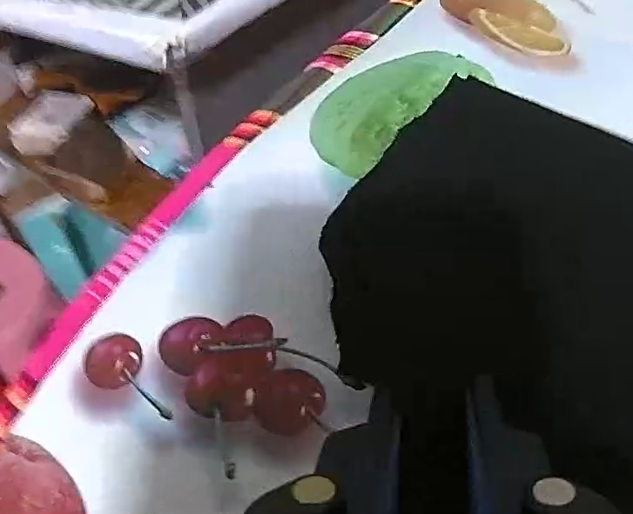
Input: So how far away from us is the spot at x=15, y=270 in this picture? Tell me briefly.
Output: About 841 millimeters.
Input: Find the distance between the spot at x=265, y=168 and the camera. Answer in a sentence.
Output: I'd estimate 179 millimeters.
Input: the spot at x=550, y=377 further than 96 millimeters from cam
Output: Yes
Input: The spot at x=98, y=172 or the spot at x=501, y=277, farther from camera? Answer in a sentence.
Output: The spot at x=98, y=172 is the farther one.
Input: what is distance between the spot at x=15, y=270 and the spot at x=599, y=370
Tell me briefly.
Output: About 943 millimeters apart.
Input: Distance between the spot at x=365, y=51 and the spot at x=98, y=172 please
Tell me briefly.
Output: About 421 millimeters, straight-line.
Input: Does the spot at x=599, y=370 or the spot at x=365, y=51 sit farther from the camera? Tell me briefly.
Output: The spot at x=365, y=51, by depth.
